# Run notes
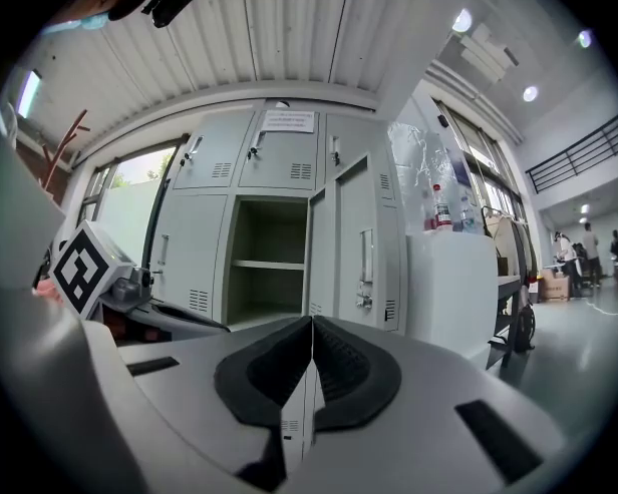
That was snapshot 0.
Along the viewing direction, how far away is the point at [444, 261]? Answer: 39.1 cm
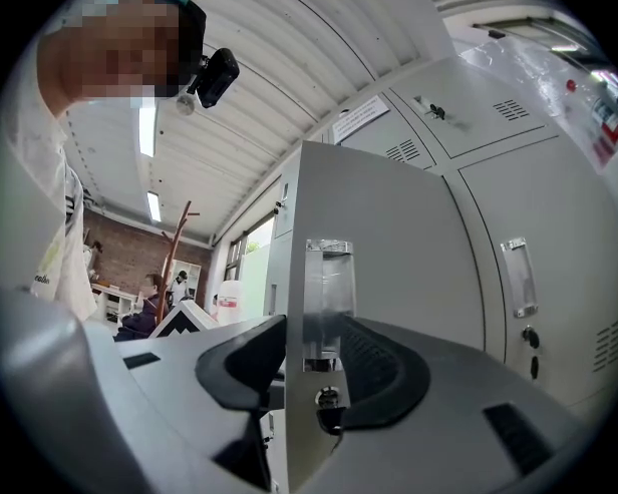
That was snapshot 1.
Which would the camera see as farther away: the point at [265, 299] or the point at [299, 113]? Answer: the point at [299, 113]
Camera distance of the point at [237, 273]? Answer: 313.3 cm
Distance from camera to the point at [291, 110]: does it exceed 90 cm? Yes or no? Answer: yes
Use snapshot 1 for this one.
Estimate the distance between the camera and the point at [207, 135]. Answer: 141.1 cm
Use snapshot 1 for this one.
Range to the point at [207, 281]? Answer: 393.2 cm
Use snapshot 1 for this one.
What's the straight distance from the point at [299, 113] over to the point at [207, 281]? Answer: 459.8 cm
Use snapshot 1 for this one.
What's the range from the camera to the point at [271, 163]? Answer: 191.9 cm
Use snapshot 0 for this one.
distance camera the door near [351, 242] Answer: 29.0 cm
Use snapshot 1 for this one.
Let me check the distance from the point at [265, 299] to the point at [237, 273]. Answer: 299.6 cm
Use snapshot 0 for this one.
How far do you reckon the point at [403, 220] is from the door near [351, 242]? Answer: 32.6 cm
